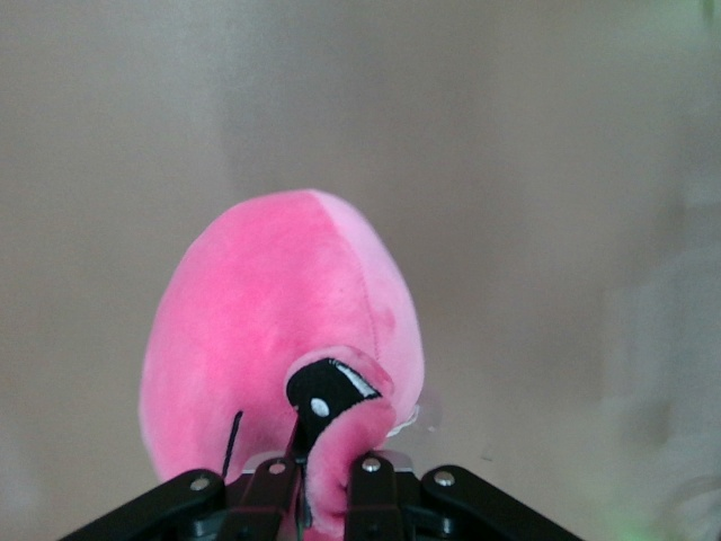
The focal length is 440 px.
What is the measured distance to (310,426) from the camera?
143 mm

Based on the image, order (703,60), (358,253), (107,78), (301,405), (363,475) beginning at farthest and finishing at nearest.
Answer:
1. (703,60)
2. (107,78)
3. (358,253)
4. (301,405)
5. (363,475)

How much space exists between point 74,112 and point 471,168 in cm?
42.8

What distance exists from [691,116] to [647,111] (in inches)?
2.41

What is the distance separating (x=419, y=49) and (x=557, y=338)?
40.5 cm

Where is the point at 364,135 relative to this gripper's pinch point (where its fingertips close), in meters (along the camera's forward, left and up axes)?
(0.321, -0.012, 0.211)

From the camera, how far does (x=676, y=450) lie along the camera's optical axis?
0.665 meters

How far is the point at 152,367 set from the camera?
18.0 centimetres

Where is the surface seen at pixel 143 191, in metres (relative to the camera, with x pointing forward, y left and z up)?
(0.467, 0.237, 0.088)

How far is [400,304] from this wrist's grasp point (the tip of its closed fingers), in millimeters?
54

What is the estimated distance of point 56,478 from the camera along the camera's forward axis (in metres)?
0.538

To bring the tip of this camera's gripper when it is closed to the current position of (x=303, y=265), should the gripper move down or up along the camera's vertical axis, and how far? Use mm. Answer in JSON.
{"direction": "up", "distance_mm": 62}

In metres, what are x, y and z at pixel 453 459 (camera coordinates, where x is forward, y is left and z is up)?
(0.613, -0.127, -0.264)

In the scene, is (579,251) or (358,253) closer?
(358,253)

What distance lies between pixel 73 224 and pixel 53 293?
0.083 m

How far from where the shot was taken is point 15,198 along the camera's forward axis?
45.2cm

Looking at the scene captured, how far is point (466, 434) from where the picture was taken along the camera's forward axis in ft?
1.988

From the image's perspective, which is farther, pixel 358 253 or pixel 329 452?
pixel 358 253

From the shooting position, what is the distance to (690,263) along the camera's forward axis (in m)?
0.584

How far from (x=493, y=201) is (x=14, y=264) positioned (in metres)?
0.545

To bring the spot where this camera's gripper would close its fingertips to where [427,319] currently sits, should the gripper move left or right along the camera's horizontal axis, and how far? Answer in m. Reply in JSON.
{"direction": "right", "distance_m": 0.092}

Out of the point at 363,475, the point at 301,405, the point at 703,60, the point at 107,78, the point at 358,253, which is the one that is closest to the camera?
the point at 363,475

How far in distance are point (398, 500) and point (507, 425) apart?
568 millimetres

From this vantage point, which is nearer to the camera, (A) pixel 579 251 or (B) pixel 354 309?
(B) pixel 354 309

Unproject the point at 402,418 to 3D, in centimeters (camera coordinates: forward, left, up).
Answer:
(15.8, -1.4, -5.3)

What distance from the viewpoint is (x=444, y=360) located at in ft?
1.876

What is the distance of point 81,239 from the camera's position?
0.471 metres
